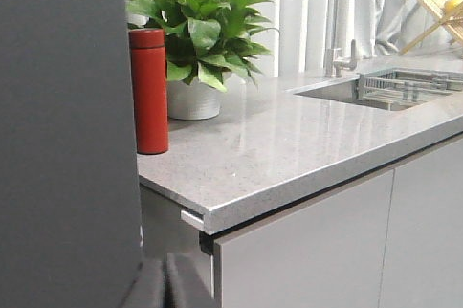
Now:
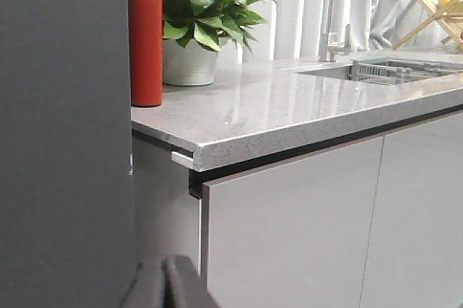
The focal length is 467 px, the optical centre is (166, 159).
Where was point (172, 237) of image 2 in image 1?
hidden
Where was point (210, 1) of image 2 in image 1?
[213, 41]
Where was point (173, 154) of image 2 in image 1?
[183, 213]
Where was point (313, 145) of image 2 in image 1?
[322, 190]
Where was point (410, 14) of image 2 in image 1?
[416, 18]
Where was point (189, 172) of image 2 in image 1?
[200, 232]
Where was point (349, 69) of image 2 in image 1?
[356, 82]
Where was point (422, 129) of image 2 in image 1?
[432, 157]
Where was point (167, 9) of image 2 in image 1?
[170, 47]
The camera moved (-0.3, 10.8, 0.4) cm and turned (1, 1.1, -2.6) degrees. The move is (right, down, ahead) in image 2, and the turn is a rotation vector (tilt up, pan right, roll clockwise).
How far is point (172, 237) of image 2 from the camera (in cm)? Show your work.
Same point in image 1: hidden, so can't triangulate
Estimated depth ~ 81.7 cm
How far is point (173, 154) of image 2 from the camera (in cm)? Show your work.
Same point in image 1: (183, 213)
Lens distortion: small
Corrected for the turn = (183, 213) rotated by (-1, -1.1, 2.6) degrees = (171, 222)
Disparity in y = 222 - 154 = 68 px
Pixels from centre = 222 - 159 = 63 px
Depth = (focal length * move down - pixels from centre * move ahead) / disparity = (467 * 10.8 - 63 * 0.4) / 68 = (5043.6 - 25.2) / 68 = 5018.4 / 68 = 73.8 cm
